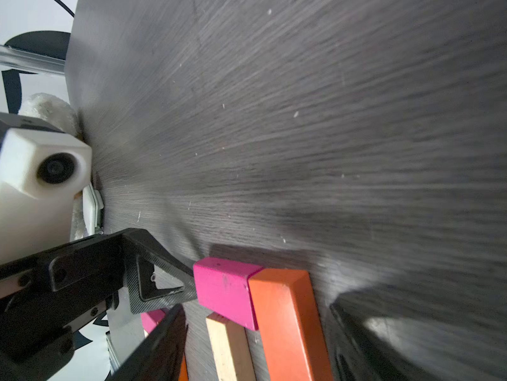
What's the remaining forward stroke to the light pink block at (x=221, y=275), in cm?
3 centimetres.
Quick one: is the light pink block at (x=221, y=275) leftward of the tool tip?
Yes.
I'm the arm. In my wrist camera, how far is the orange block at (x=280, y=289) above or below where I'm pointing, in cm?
1 centimetre up.
